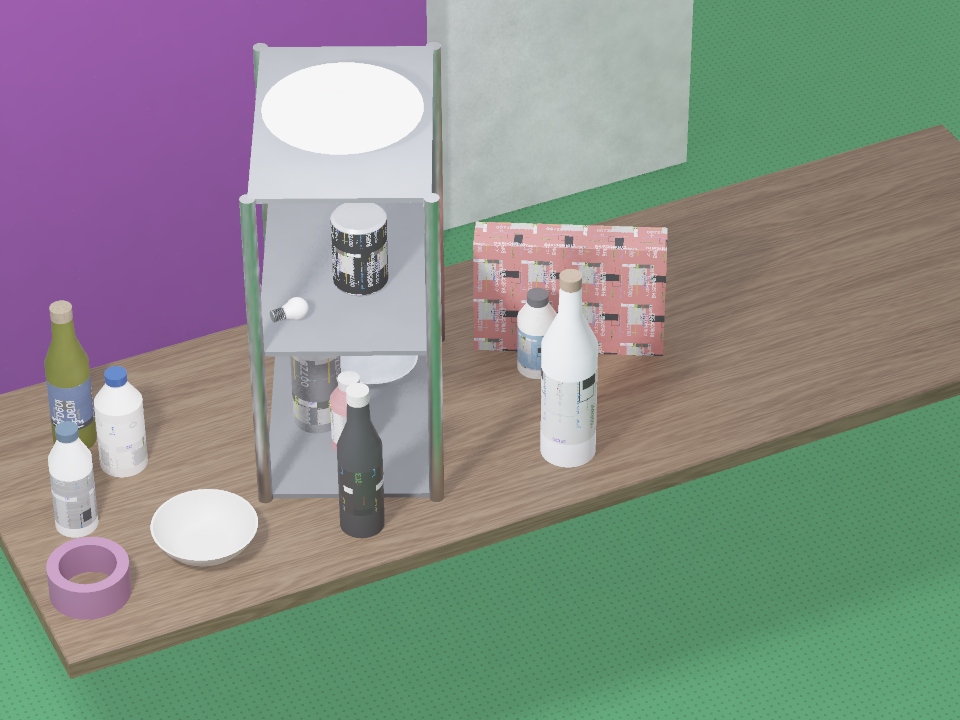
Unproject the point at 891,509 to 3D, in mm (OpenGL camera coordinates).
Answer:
(678, -246, -5373)

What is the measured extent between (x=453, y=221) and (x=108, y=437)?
5.469 feet

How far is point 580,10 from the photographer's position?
5811 mm

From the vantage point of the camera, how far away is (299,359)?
14.540ft

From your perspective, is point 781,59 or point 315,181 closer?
point 315,181

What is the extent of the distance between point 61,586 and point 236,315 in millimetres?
1561

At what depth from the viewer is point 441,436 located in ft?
14.227

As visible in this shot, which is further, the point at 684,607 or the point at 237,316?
the point at 237,316

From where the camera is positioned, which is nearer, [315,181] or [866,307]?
[315,181]

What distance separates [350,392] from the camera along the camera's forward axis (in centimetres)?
422.3

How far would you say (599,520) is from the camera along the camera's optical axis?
535.5 centimetres

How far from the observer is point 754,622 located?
16.945 ft

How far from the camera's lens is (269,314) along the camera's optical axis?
169.86 inches

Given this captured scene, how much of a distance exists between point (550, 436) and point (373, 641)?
2.690ft

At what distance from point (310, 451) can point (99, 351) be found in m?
1.240

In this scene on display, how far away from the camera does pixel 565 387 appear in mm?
4371

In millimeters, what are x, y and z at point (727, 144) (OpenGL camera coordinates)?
(470, 409, -6188)
